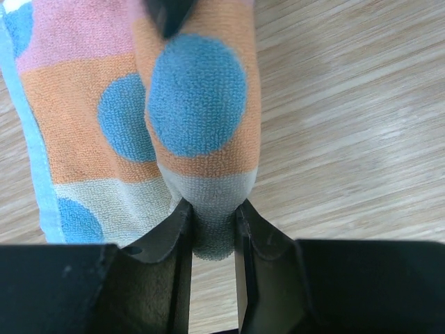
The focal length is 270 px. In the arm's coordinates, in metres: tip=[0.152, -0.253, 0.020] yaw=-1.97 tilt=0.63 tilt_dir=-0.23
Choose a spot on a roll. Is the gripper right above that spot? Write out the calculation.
Roll: pixel (199, 90)
Where the gripper would land: (216, 201)
Error right in the image ≈ -0.003 m
Error up in the image ≈ 0.058 m
Image right, in the arm's axes = (cos(yaw), sin(yaw)) = (cos(-1.97), sin(-1.97)) = (-0.389, -0.921)
Image up, in the arm's axes = (-sin(yaw), cos(yaw)) = (0.921, -0.389)
Move = error right × image right + error up × image up = -0.003 × (-0.389, -0.921) + 0.058 × (0.921, -0.389) = (0.055, -0.020) m
Goal = tip + move = (0.152, -0.253) + (0.055, -0.020) = (0.207, -0.273) m
Length of the move = √(0.055² + (-0.020)²) = 0.059 m
Lined up (within 0.02 m)? 0.059 ≥ 0.02, so no
